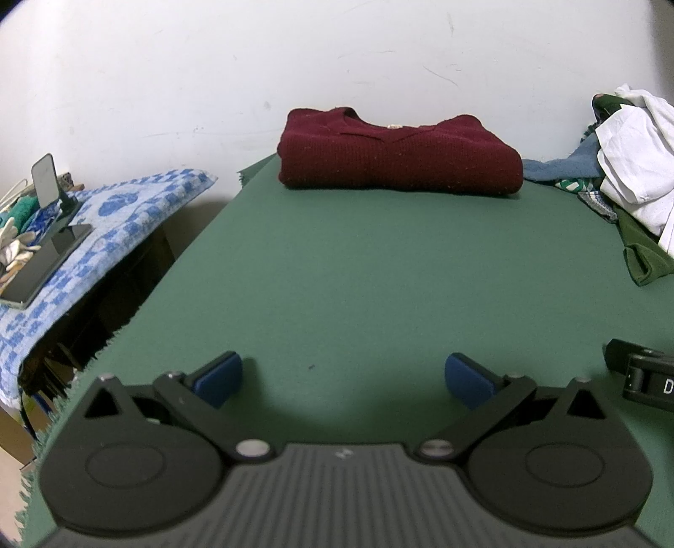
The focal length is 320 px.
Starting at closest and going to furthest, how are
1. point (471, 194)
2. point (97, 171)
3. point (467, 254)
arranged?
point (467, 254) → point (471, 194) → point (97, 171)

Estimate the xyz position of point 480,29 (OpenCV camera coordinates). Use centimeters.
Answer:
(22.2, -41.9, 36.0)

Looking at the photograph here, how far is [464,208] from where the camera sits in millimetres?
319

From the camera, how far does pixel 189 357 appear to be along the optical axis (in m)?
0.169

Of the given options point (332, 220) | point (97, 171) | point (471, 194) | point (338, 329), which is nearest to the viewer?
point (338, 329)

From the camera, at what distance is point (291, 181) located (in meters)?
0.339

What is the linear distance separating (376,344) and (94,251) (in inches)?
13.58

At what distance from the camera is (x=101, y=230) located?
0.325 m

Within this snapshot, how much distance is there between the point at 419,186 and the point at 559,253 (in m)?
0.172

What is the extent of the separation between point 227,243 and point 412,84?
0.404 meters

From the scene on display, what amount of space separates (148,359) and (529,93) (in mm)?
644

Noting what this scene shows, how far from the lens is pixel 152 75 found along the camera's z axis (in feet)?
1.401

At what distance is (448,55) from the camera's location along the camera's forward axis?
1.315ft

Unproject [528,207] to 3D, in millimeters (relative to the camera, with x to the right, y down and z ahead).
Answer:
(221, -89, 329)

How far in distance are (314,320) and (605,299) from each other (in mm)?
241

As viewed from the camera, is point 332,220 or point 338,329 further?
point 332,220

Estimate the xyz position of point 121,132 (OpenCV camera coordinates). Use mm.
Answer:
(-492, -324, 497)

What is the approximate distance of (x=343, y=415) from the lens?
143 mm

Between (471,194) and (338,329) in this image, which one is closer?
(338,329)

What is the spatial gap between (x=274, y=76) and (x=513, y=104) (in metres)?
0.422

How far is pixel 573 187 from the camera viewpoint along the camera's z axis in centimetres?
37.2

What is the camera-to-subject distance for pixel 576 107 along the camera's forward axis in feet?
1.334

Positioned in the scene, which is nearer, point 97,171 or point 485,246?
point 485,246
